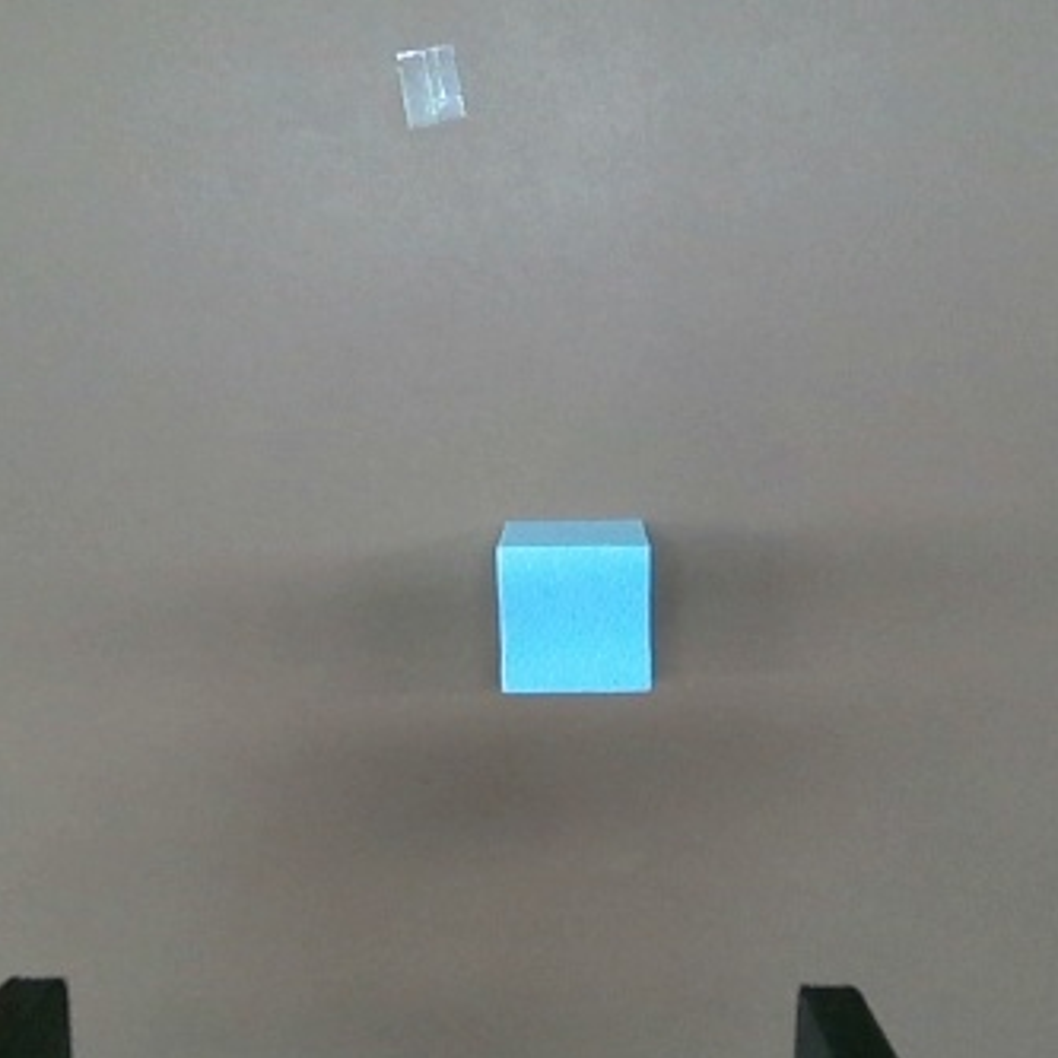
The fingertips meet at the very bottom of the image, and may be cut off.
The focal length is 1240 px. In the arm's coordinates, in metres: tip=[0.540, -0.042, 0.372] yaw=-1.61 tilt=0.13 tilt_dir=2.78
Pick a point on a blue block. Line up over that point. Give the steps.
Blue block: pixel (573, 576)
Where the gripper would land: (526, 501)
Offset right in the picture ≈ 0.020 m
Offset up in the picture ≈ -0.019 m
Picture right, in the arm's axes = (cos(yaw), sin(yaw)) = (cos(-1.61), sin(-1.61)) = (-0.039, -0.999)
Picture up, in the arm's axes = (-sin(yaw), cos(yaw)) = (0.999, -0.039)
Move = offset right * picture right + offset up * picture up = 0.020 * (-0.039, -0.999) + (-0.019) * (0.999, -0.039) = (-0.020, -0.019) m
New position = tip + move = (0.540, -0.042) + (-0.020, -0.019) = (0.520, -0.061) m
Length of the move = sqrt((-0.020)^2 + (-0.019)^2) = 0.028 m
Lined up before the move (within 0.02 m)? 0.028 >= 0.02, so no
